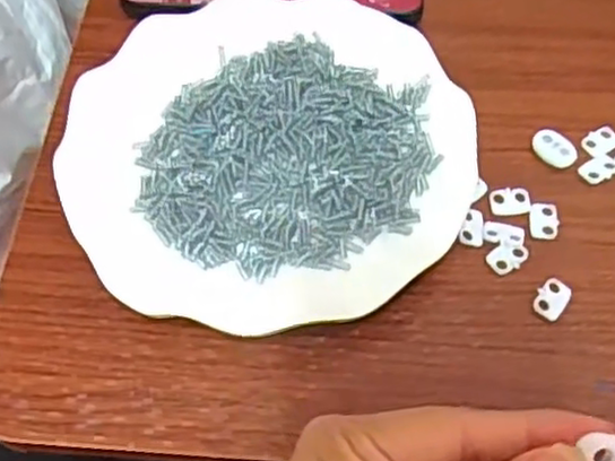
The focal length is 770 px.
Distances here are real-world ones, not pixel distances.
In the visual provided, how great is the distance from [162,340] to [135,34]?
0.16 meters

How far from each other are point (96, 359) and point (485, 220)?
184mm

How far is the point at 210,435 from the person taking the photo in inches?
12.10

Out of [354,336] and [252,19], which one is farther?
[252,19]

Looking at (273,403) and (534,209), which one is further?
(534,209)

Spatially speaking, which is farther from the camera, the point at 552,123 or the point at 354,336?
the point at 552,123

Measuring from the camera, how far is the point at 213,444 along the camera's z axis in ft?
1.00

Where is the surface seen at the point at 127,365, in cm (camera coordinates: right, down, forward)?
(-7.6, 5.7, 32.2)

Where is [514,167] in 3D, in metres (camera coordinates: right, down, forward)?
(0.101, -0.030, 0.371)

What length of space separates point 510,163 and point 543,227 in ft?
0.13

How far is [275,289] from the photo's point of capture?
324 millimetres

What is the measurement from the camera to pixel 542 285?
33.6cm

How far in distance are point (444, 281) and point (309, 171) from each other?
0.08m

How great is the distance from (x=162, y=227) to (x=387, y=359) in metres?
0.12

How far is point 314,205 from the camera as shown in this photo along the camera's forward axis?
34.8 cm

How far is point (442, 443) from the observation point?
0.22 m

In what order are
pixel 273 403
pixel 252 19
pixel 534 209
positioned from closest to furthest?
pixel 273 403, pixel 534 209, pixel 252 19

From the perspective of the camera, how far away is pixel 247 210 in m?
0.35

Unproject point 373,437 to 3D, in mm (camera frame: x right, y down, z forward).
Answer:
(20, 61, 225)

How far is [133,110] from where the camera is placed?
37.3 cm

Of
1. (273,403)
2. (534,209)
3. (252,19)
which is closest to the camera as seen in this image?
(273,403)

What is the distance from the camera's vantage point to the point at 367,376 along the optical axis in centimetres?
32.0

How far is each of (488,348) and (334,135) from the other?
123mm
